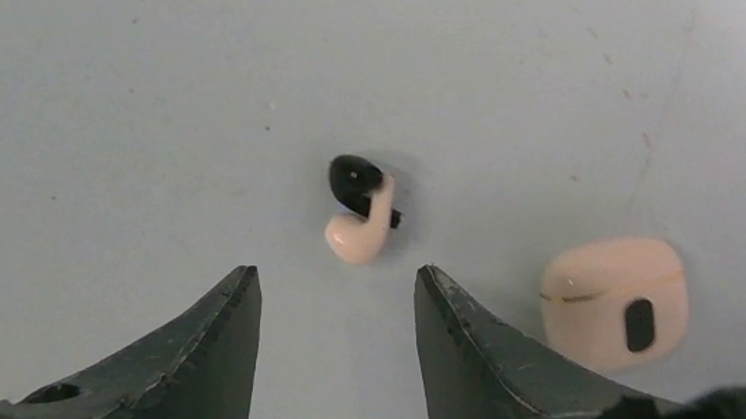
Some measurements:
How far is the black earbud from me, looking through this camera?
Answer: The camera is 0.197 meters from the black earbud.
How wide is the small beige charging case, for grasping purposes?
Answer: Approximately 0.052 meters.
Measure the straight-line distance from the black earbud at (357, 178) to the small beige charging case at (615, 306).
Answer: The distance is about 0.098 meters.
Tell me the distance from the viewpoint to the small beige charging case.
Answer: 0.206 meters.
